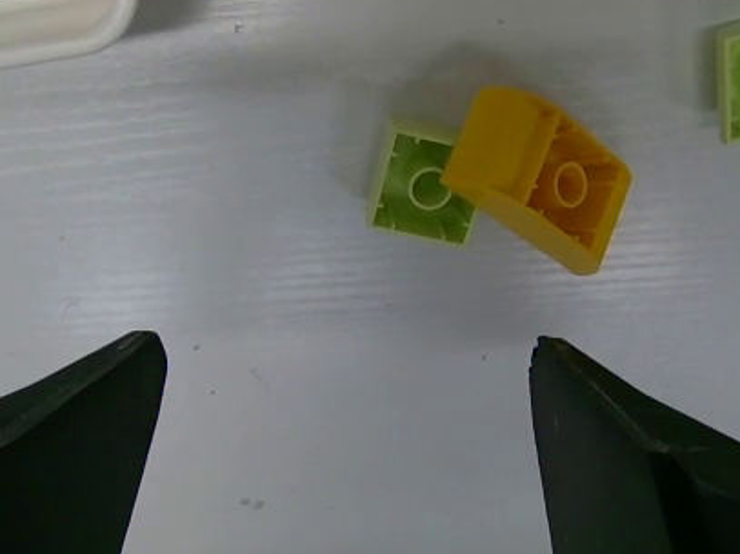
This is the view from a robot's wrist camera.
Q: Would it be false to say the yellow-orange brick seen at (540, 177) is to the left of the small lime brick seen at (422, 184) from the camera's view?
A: Yes.
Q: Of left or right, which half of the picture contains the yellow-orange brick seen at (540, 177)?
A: Right.
